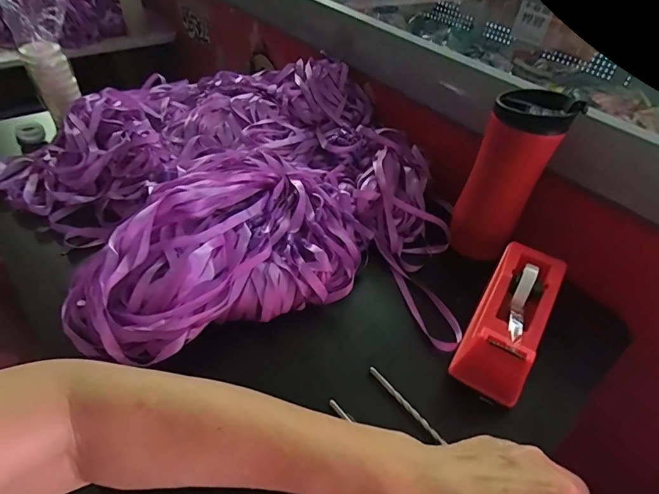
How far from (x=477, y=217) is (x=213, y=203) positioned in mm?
292

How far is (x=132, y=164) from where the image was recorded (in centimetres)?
51.2

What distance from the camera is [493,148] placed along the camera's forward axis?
429mm

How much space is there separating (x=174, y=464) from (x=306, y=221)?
264mm

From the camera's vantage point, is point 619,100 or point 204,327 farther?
point 619,100

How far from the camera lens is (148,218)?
38.9 centimetres

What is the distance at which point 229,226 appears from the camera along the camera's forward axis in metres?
0.402

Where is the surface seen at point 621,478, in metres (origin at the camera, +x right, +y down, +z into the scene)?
(0.302, 0.240, 0.426)

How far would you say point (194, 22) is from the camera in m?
1.141

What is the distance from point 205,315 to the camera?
0.348 m

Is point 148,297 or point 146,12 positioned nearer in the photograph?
point 148,297

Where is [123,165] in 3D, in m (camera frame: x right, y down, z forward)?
(-0.257, -0.102, 0.512)

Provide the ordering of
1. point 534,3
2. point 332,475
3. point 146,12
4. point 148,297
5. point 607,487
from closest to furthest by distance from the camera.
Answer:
point 332,475 < point 148,297 < point 607,487 < point 146,12 < point 534,3

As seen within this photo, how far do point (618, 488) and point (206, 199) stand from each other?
0.514 m

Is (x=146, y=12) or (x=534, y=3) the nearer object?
(x=146, y=12)

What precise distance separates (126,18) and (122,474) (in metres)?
1.327

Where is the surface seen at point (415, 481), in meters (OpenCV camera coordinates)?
(0.050, 0.136, 0.237)

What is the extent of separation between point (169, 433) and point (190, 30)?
120.2 cm

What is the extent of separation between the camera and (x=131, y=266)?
36.2 centimetres

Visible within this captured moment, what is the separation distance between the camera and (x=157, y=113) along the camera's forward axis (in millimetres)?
611

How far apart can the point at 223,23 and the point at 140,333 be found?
3.260 feet

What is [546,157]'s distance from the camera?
423mm

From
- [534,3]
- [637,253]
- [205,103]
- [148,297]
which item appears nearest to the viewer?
[148,297]
